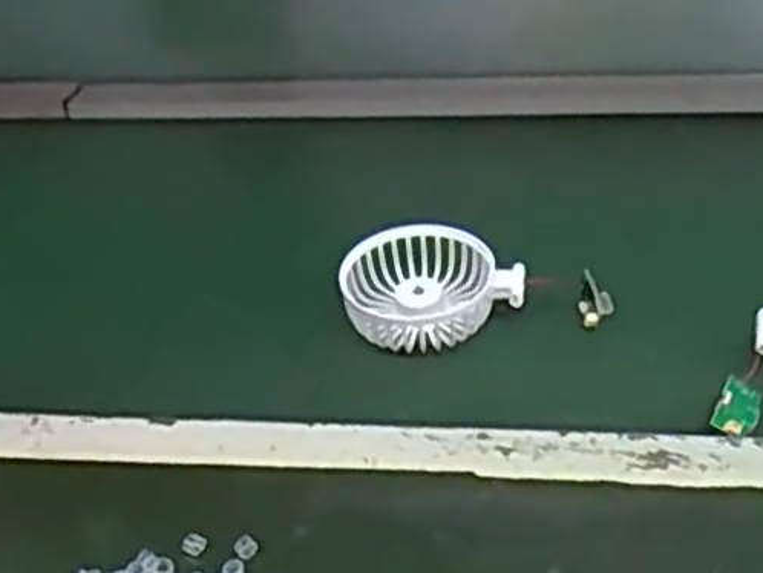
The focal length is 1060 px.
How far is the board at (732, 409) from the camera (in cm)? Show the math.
Opposite edges: (745, 382), (723, 433)
True size ≈ 2.8 cm
Apparent size = √((745 − 723)² + (433 − 382)²) = 56 px
Distance from the camera = focal length × true size ÷ apparent size = 1060 × 2.8 ÷ 56 = 53.0 cm
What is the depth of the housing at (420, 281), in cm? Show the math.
Opposite edges: (338, 286), (525, 286)
True size ≈ 11.1 cm
Apparent size = 525 − 338 = 187 px
Distance from the camera = focal length × true size ÷ apparent size = 1060 × 11.1 ÷ 187 = 62.9 cm
